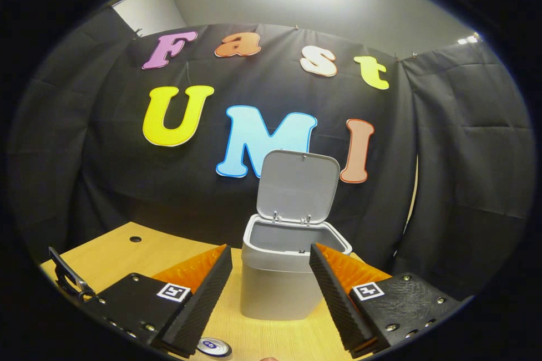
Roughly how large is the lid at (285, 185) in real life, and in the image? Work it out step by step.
True size ≈ 19.1 cm
Edges: (259, 182), (334, 191)
Size in pixels = sqrt((334 - 259)^2 + (191 - 182)^2) = 76 px
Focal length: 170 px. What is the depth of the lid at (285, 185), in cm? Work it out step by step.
Distance = focal length * true size / size in pixels = 170 * 19.1 / 76 = 42.7 cm
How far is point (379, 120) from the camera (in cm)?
68.6
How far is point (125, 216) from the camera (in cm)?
61.2
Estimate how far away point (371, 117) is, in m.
0.679
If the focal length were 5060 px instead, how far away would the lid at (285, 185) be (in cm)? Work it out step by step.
Distance = focal length * true size / size in pixels = 5060 * 19.1 / 76 = 1271.7 cm
